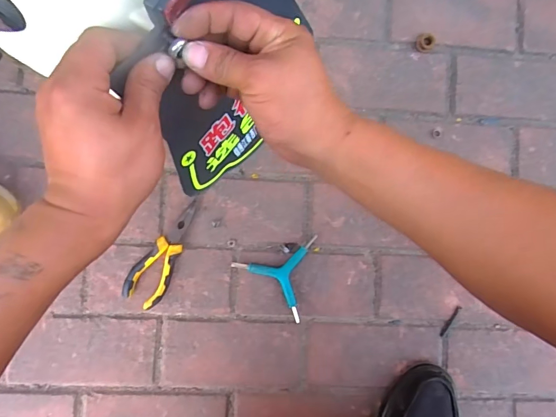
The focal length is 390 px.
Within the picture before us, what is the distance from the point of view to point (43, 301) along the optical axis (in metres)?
0.239

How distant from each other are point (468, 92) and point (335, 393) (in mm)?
465

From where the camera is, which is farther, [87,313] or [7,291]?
[87,313]

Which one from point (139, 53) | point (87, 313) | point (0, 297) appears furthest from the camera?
point (87, 313)

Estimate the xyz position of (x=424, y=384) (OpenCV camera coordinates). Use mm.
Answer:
(189, 228, 489)

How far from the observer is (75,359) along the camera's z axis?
1.713 ft

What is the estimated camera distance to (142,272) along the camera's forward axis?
0.517 m

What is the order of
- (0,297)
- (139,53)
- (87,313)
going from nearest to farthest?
(0,297) → (139,53) → (87,313)

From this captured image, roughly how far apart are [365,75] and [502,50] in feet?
0.666

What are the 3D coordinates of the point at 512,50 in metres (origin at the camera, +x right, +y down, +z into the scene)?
(0.338, -0.227, 0.537)

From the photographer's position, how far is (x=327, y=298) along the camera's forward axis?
535 millimetres

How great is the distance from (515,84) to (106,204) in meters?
0.564

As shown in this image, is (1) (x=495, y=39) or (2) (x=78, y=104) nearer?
(2) (x=78, y=104)

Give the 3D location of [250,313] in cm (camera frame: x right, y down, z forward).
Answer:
(-3.7, 14.3, 53.2)

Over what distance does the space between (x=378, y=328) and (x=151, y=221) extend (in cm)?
34.5

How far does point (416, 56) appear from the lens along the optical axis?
21.21 inches

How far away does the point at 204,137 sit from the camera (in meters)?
0.379

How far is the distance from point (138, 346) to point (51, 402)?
13.1 cm

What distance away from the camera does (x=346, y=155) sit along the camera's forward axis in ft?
0.831

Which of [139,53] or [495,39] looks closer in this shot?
[139,53]

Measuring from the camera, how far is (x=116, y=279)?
52.6cm

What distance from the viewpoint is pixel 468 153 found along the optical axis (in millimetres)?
529

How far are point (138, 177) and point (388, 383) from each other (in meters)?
0.449
